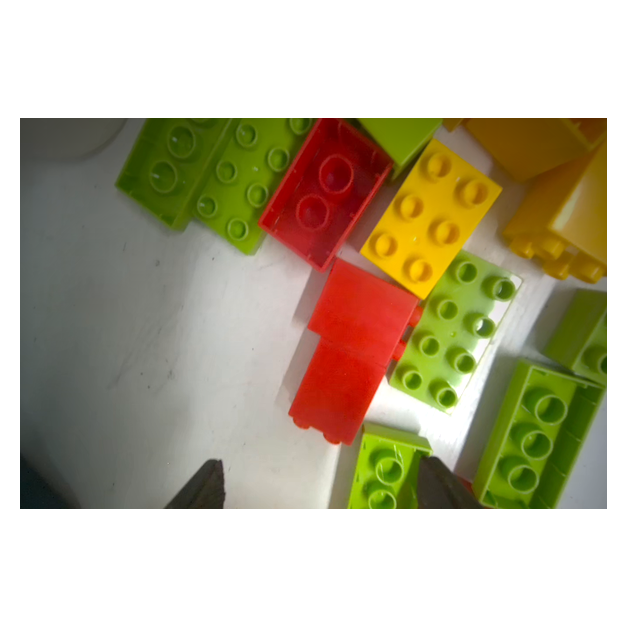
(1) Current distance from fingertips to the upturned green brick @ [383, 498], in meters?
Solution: 0.071
